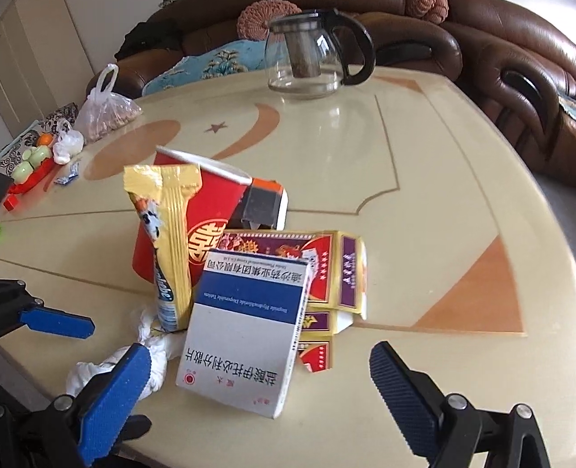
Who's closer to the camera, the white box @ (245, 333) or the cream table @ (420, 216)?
The white box.
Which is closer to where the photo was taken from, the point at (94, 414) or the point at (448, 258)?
The point at (94, 414).
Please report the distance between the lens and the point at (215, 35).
Approximately 130.0 cm.
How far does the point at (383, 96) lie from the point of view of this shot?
Approximately 42.6 cm.
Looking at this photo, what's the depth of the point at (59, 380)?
Approximately 14.6 cm.
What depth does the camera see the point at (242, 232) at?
Approximately 20.1 cm.
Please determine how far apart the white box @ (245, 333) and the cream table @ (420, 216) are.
Approximately 17.7 cm.
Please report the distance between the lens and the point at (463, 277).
Approximately 17.7 cm.
